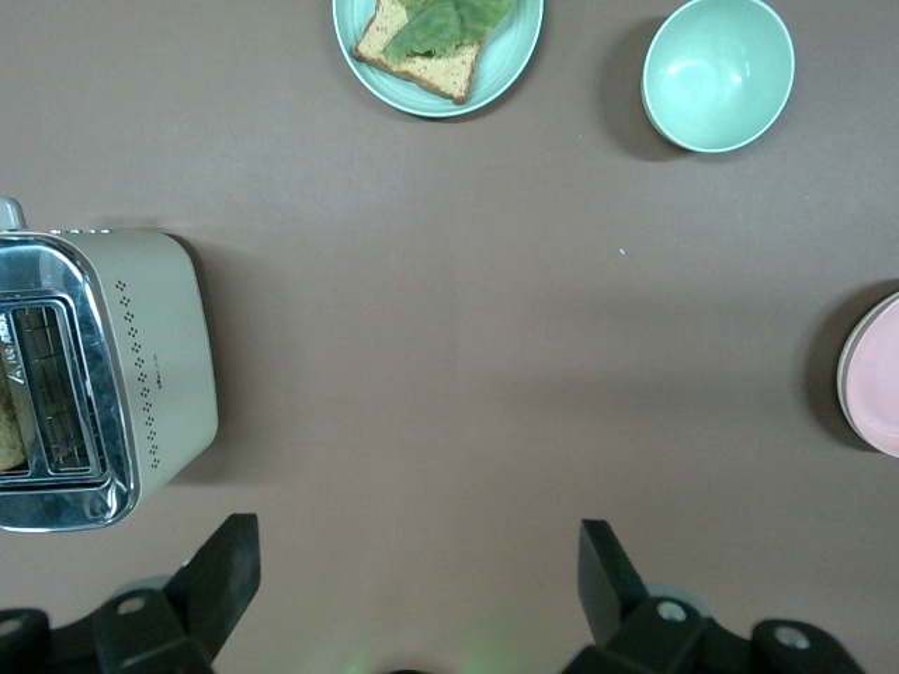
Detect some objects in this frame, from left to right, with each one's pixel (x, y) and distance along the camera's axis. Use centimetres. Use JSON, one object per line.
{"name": "bread slice", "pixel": [11, 445], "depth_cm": 44.5}
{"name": "white chrome toaster", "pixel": [107, 389], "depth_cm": 43.0}
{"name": "bread slice", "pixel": [451, 76], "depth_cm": 51.7}
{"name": "mint green plate", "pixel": [512, 44], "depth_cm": 52.5}
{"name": "mint green bowl", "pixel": [717, 75], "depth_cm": 52.3}

